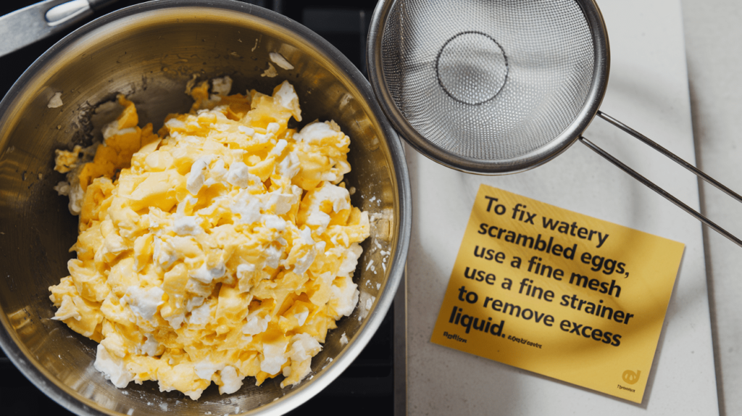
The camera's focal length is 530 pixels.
For this image, determine the depth of the scrambled egg. Give it in centimetres.
=> 23.2 centimetres
Guess how far the yellow note card is from the lens. Give it in centimetres.
=> 29.6 centimetres
I need to know which is nearer the camera, pixel (193,217) or pixel (698,281).
=> pixel (193,217)
I want to know how far pixel (159,238) is from the camera. Give it in centimetres.
=> 23.5 centimetres
In three-dimensional space, how far apart are pixel (159,238) and the scrambled egg @ (211,242), in centimetres?
=> 2.4 centimetres
What's the range from the camera to pixel (327,179), in centimetres?
=> 26.6 centimetres
